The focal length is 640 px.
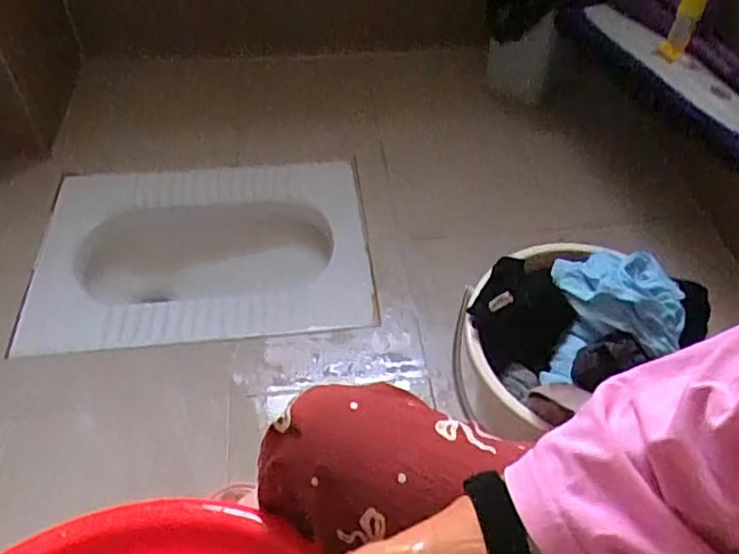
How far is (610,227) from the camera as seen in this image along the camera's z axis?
121.2 centimetres

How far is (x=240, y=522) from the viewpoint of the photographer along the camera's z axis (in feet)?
1.553

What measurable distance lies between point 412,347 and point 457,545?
0.647 metres

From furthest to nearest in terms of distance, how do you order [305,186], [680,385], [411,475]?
1. [305,186]
2. [411,475]
3. [680,385]

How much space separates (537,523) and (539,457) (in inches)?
1.50

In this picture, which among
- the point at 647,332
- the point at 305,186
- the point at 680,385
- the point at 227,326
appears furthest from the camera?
the point at 305,186

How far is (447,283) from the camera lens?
1165 mm

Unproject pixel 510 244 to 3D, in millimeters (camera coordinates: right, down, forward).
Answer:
(271, -62, 1214)

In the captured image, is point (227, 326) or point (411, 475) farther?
point (227, 326)

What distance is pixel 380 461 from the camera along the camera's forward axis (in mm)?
391

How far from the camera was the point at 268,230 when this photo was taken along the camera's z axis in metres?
1.195

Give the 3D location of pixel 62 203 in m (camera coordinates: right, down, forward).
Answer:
(-0.537, -0.129, 1.141)

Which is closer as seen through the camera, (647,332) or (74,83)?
(647,332)

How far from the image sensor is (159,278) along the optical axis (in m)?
1.212

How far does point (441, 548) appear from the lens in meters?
0.322

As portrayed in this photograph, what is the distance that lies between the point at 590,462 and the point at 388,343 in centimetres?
64.2

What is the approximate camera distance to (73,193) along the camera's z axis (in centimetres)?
113.7

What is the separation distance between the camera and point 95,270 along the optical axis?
1190mm

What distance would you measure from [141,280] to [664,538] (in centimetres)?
107.8

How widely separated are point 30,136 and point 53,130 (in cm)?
4.3

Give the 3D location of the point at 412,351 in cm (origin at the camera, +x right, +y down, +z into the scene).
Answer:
(6.5, 11.4, 96.7)

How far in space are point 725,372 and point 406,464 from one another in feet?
0.616

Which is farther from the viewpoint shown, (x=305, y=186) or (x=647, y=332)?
(x=305, y=186)
